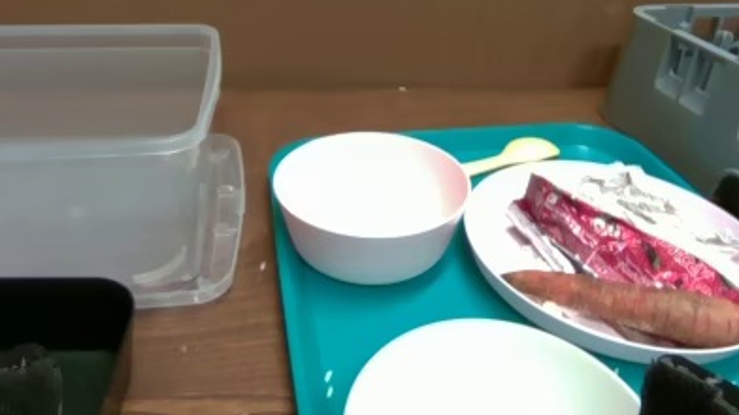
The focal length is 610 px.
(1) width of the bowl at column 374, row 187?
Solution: Looks like 10.9 cm.
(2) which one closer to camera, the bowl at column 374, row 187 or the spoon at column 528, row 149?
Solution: The bowl is nearer.
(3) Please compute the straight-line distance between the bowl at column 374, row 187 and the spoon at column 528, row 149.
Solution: Somewhere around 14.9 cm.
